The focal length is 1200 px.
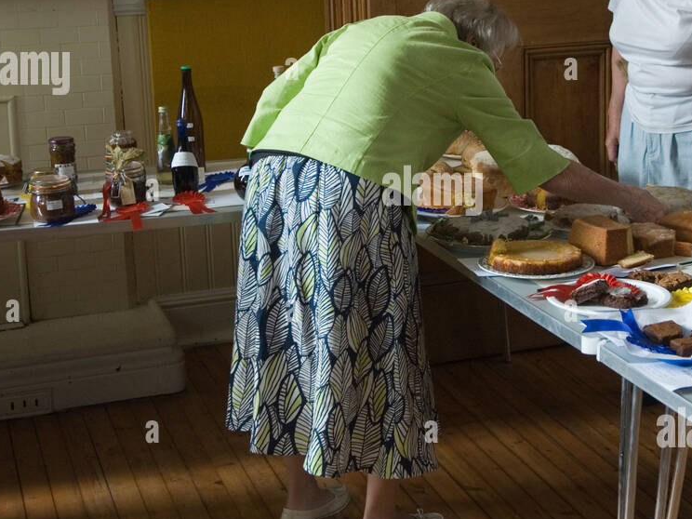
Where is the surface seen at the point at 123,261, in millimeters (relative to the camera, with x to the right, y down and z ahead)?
(-796, 8, 4359)

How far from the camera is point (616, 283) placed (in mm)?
2454

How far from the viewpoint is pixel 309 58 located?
289 cm

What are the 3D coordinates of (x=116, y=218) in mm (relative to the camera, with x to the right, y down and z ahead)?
(-609, -111, 3238)

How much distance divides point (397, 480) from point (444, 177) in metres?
0.80

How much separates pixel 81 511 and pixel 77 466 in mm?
302

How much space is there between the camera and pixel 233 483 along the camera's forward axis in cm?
346

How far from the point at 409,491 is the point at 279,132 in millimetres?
1172

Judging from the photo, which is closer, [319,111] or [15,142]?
[319,111]

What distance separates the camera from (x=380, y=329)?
9.08 ft

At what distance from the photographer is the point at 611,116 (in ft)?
12.0

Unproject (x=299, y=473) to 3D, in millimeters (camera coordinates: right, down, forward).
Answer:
(-118, 554, 3117)

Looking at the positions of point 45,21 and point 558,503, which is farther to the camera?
point 45,21

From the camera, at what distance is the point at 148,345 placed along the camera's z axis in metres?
4.10

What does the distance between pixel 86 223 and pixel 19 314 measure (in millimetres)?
1194

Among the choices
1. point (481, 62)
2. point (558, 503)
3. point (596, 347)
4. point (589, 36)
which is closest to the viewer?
point (596, 347)

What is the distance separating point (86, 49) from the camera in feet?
13.6

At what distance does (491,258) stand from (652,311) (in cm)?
44

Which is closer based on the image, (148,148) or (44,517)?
(44,517)

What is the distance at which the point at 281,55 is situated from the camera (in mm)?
4342

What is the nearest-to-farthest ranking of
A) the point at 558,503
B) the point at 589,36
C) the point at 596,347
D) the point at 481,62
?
the point at 596,347, the point at 481,62, the point at 558,503, the point at 589,36

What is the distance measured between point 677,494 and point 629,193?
27.9 inches

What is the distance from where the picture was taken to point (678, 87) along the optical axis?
322cm
